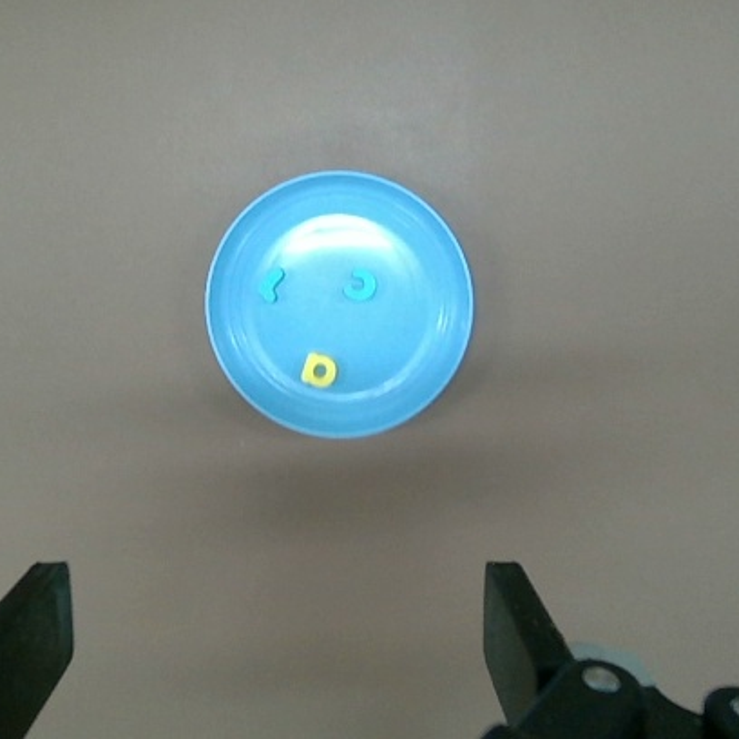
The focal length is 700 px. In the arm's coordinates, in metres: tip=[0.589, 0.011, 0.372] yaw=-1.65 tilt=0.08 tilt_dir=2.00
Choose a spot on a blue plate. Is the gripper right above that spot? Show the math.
Blue plate: pixel (341, 281)
Spot straight below the gripper: (345, 331)
Error right in the image: about -0.003 m
Error up in the image: about 0.038 m
Image right, in the arm's axes = (cos(yaw), sin(yaw)) = (cos(-1.65), sin(-1.65)) = (-0.079, -0.997)
Image up, in the arm's axes = (-sin(yaw), cos(yaw)) = (0.997, -0.079)
Move = error right * image right + error up * image up = -0.003 * (-0.079, -0.997) + 0.038 * (0.997, -0.079) = (0.038, 0.000) m
Goal = tip + move = (0.589, 0.011) + (0.038, 0.000) = (0.627, 0.011) m
Length of the move = sqrt(0.038^2 + 0.000^2) = 0.038 m
Lined up (within 0.02 m)? 0.038 >= 0.02, so no
